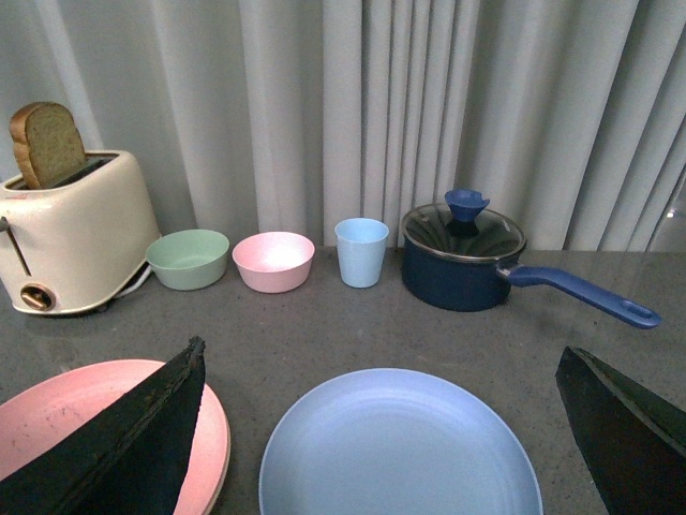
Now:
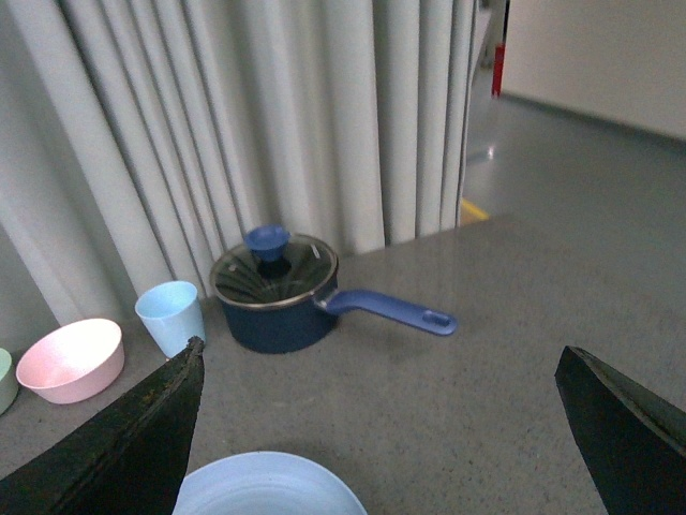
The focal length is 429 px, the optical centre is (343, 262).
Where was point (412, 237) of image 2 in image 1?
[593, 249]
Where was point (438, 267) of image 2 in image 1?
[621, 282]
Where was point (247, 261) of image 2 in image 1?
[436, 219]
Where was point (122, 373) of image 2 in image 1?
[304, 284]
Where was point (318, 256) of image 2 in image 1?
[509, 230]
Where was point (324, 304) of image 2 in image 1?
[507, 272]
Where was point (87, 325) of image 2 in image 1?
[289, 236]
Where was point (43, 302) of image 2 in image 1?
[254, 210]
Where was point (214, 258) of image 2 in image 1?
[402, 210]
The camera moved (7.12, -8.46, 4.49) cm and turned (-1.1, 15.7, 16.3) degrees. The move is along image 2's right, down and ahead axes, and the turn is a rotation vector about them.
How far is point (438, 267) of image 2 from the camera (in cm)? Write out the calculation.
Match in image 1: (621, 282)
Lens distortion: small
Without the rotation = (621, 282) rotated by (1.1, -15.7, -16.3) degrees = (472, 218)
Disparity in y = 218 − 267 = -49 px
Pixels from centre = 218 − 262 = -44 px
Depth = (focal length × move down − pixels from centre × move ahead) / disparity = (429 × (-8.46) − (-44) × 4.49) / (-49) = (-3629.34 − (-197.56)) / (-49) = -3431.78 / (-49) = 70.0 cm
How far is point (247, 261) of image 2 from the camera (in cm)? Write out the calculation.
Match in image 1: (436, 219)
Lens distortion: small
Without the rotation = (436, 219) rotated by (1.1, -15.7, -16.3) degrees = (302, 204)
Disparity in y = 204 − 261 = -57 px
Pixels from centre = 204 − 262 = -58 px
Depth = (focal length × move down − pixels from centre × move ahead) / disparity = (429 × (-8.46) − (-58) × 4.49) / (-57) = (-3629.34 − (-260.42)) / (-57) = -3368.92 / (-57) = 59.1 cm
